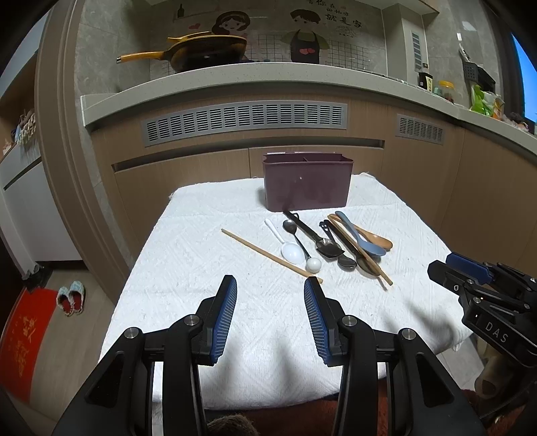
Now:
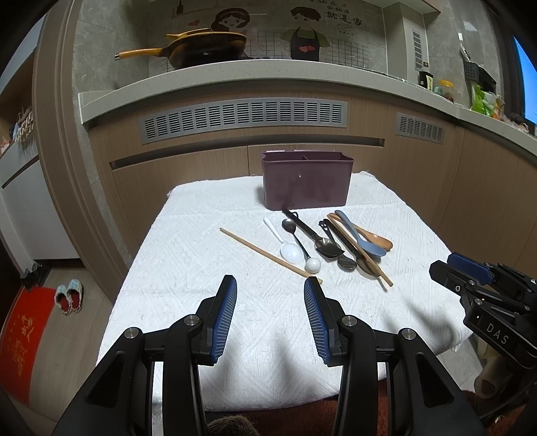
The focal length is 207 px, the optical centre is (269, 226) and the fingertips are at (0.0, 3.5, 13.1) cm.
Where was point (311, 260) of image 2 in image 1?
[311, 260]
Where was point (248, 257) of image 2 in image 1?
[249, 258]
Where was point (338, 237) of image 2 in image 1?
[338, 238]
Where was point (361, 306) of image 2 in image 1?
[361, 305]
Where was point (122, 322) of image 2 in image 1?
[125, 321]
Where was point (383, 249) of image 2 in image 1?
[383, 249]
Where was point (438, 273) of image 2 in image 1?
[436, 272]
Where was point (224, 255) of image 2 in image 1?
[225, 255]
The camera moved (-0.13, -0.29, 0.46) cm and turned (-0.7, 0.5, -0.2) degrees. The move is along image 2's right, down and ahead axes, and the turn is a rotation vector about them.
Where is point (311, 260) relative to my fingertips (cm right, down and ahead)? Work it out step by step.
In image 1: (311, 260)
Lens distortion: small
Without the rotation = (311, 260) rotated by (0.7, -0.5, 0.2) degrees = (309, 257)
Parallax in y = 257 - 260 = -3 px, too small to triangulate
Depth by eye ~ 28.5 cm
Right of the camera = (x - centre x) * depth / focal length = (311 - 269) * 28.5 / 207 = 5.8 cm
Down from the camera = (y - centre y) * depth / focal length = (260 - 226) * 28.5 / 207 = 4.7 cm
Offset = (right, down, depth) - fingertips = (5.8, 4.7, 28.5) - (0.0, 3.5, 13.1) = (5.8, 1.2, 15.4) cm
If I closed now, would that point be between the fingertips? no
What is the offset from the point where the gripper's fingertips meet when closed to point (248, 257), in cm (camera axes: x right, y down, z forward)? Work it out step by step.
In image 1: (249, 258)
Lens distortion: small
Without the rotation = (249, 258) rotated by (0.7, -0.5, 0.2) degrees = (247, 255)
Parallax in y = 255 - 257 = -2 px, too small to triangulate
Depth by eye ~ 31.5 cm
Right of the camera = (x - centre x) * depth / focal length = (248 - 269) * 31.5 / 207 = -3.2 cm
Down from the camera = (y - centre y) * depth / focal length = (257 - 226) * 31.5 / 207 = 4.7 cm
Offset = (right, down, depth) - fingertips = (-3.2, 4.7, 31.5) - (0.0, 3.5, 13.1) = (-3.2, 1.2, 18.4) cm
If I closed now, would that point be between the fingertips? no
